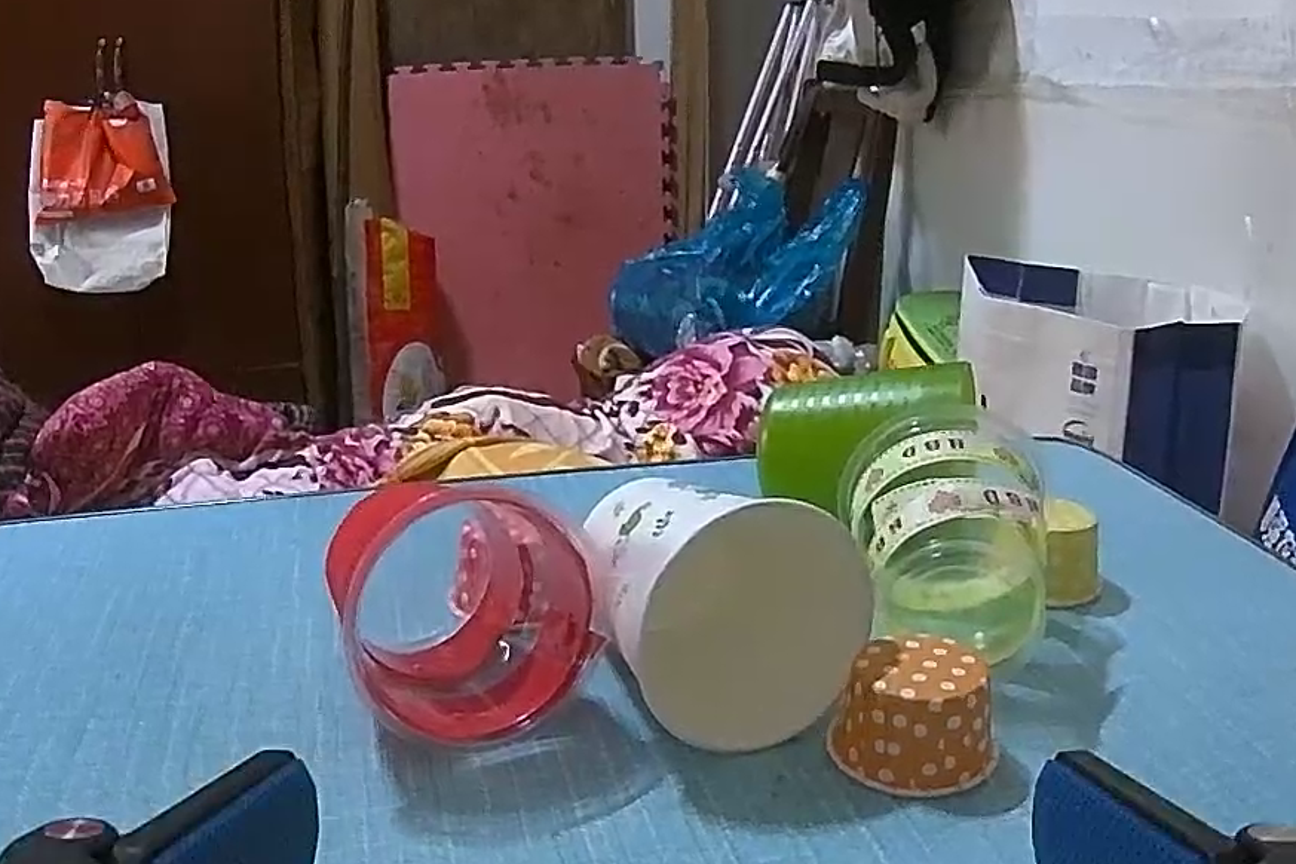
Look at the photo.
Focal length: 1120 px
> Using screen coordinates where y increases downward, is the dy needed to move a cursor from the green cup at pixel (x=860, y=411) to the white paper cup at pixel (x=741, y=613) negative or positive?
positive
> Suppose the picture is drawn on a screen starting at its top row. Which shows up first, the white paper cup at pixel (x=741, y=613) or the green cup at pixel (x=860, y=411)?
the green cup
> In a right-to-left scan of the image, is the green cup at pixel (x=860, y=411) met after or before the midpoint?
before
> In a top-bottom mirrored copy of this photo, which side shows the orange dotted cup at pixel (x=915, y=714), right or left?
right
